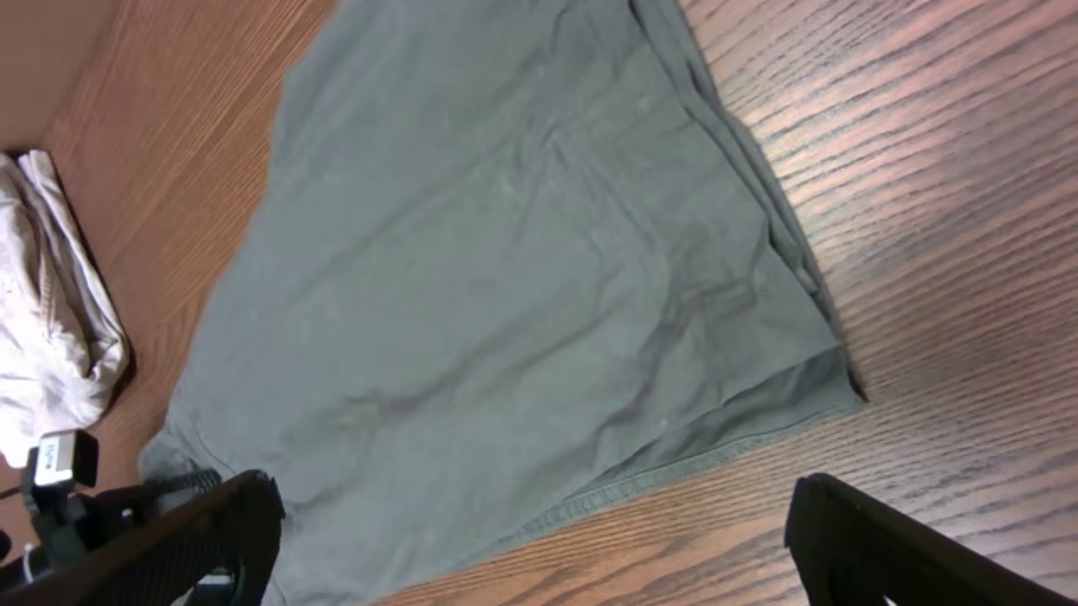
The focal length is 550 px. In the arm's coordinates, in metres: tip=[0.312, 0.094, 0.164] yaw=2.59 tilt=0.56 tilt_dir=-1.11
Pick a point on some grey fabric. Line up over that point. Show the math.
Grey fabric: pixel (517, 327)
Going straight down, the gripper lands at: (717, 331)
Offset right in the image ≈ -0.105 m
Offset up in the image ≈ -0.008 m
Image right, in the arm's axes = (cos(yaw), sin(yaw)) = (cos(2.59), sin(2.59)) = (-0.852, 0.524)
Image up, in the arm's axes = (-sin(yaw), cos(yaw)) = (-0.524, -0.852)
Move = offset right * image right + offset up * image up = -0.105 * (-0.852, 0.524) + (-0.008) * (-0.524, -0.852) = (0.094, -0.048) m
New position = tip + move = (0.312, 0.094) + (0.094, -0.048) = (0.406, 0.046) m
Distance to move = sqrt(0.094^2 + (-0.048)^2) = 0.106 m
Lined up to begin with (within 0.02 m)? 0.106 >= 0.02, so no
